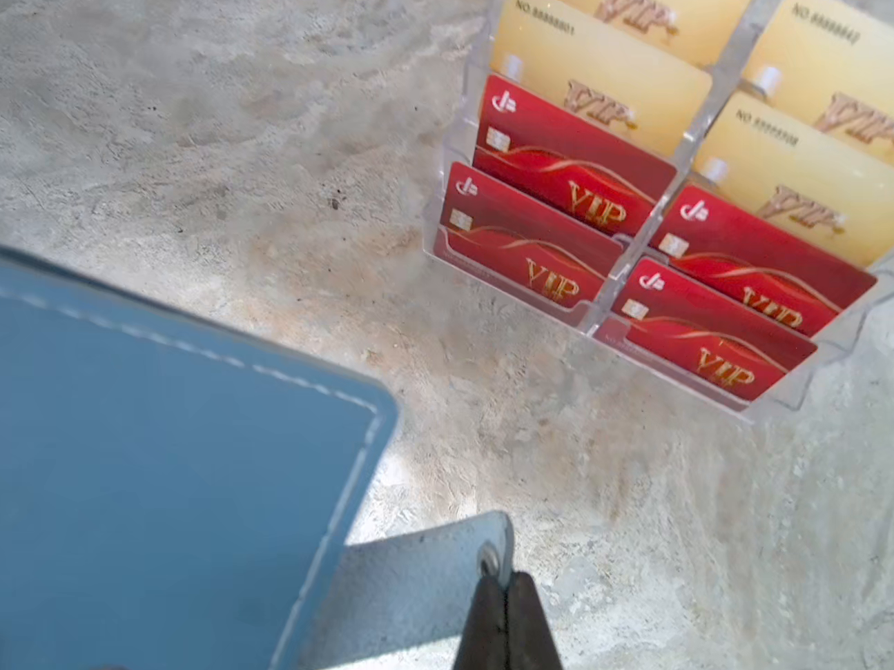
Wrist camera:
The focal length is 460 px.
Operator: If the camera had to face the pale gold cards at 846,84 squarely, which way would it rotate, left or right?
[a] left
[b] right
Robot: [b]
Operator: To make space for a caption beside the pale gold cards at 846,84, away from the red cards at 531,250, should the image be padded on the right or left edge?
[a] left
[b] right
Robot: [b]
